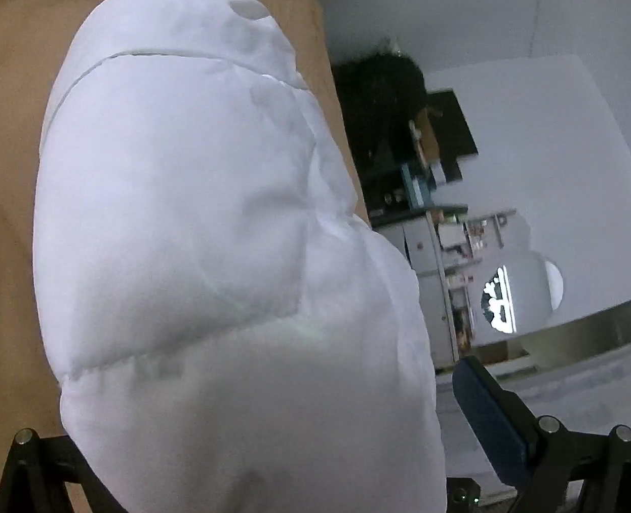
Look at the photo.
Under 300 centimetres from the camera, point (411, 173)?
Yes
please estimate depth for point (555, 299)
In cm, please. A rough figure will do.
It's 149 centimetres away.
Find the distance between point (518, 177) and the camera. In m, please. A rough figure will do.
The depth is 1.56 metres.
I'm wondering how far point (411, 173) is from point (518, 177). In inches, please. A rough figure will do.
Close to 28 inches.
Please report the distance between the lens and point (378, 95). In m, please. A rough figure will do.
1.41 metres from the camera.
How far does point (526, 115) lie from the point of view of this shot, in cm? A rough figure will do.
Somewhere near 151 centimetres.
